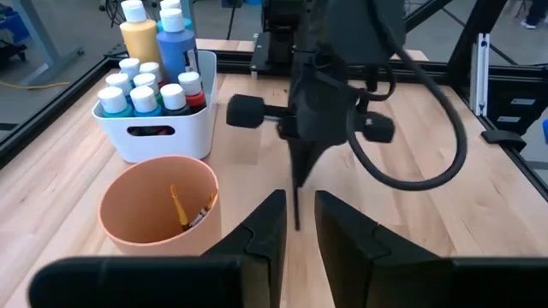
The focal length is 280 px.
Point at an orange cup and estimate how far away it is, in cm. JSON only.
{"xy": [138, 210], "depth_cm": 20.4}
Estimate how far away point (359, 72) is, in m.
0.582
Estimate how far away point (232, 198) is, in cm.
34.6
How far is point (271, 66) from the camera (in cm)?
56.9
